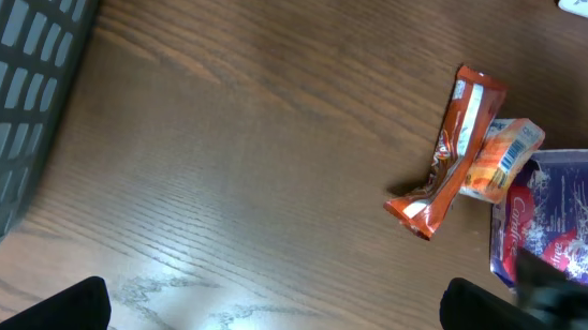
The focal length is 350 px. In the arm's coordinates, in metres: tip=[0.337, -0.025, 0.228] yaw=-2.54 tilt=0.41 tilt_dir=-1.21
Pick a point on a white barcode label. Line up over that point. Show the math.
White barcode label: at (518, 147)
Going straight down, the gripper lands at: (247, 194)
Offset right in the picture ≈ 0.231 m
Offset up in the picture ≈ 0.048 m
Picture right, in the arm's axes = (cos(yaw), sin(yaw)) = (cos(-2.54), sin(-2.54)) = (-0.824, -0.566)
Picture up, in the arm's axes = (-sin(yaw), cos(yaw)) = (0.566, -0.824)
Move = offset right * picture right + offset up * picture up = 0.231 * (-0.824, -0.566) + 0.048 * (0.566, -0.824) = (-0.163, -0.170) m
New position = tip + move = (0.337, -0.025) + (-0.163, -0.170) = (0.174, -0.195) m
Length of the move = sqrt((-0.163)^2 + (-0.170)^2) = 0.236 m
Lined up before moving (within 0.02 m)? 0.236 >= 0.02, so no
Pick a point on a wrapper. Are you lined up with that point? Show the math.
Wrapper: at (554, 214)
Going straight down, the gripper lands at: (247, 194)
Offset right in the picture ≈ 0.264 m
Offset up in the picture ≈ -0.010 m
Picture right, in the arm's axes = (cos(yaw), sin(yaw)) = (cos(-2.54), sin(-2.54)) = (-0.824, -0.566)
Picture up, in the arm's axes = (-sin(yaw), cos(yaw)) = (0.566, -0.824)
Move = offset right * picture right + offset up * picture up = 0.264 * (-0.824, -0.566) + (-0.010) * (0.566, -0.824) = (-0.223, -0.141) m
New position = tip + move = (0.337, -0.025) + (-0.223, -0.141) = (0.114, -0.166) m
Length of the move = sqrt((-0.223)^2 + (-0.141)^2) = 0.264 m
Lined up (within 0.02 m)? 0.264 >= 0.02, so no
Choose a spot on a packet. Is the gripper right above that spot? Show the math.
Packet: at (420, 209)
Going straight down, the gripper lands at: (247, 194)
Offset right in the picture ≈ 0.154 m
Offset up in the picture ≈ -0.009 m
Picture right, in the arm's axes = (cos(yaw), sin(yaw)) = (cos(-2.54), sin(-2.54)) = (-0.824, -0.566)
Picture up, in the arm's axes = (-sin(yaw), cos(yaw)) = (0.566, -0.824)
Move = offset right * picture right + offset up * picture up = 0.154 * (-0.824, -0.566) + (-0.009) * (0.566, -0.824) = (-0.132, -0.080) m
New position = tip + move = (0.337, -0.025) + (-0.132, -0.080) = (0.205, -0.105) m
Length of the move = sqrt((-0.132)^2 + (-0.080)^2) = 0.154 m
Lined up (within 0.02 m)? 0.154 >= 0.02, so no
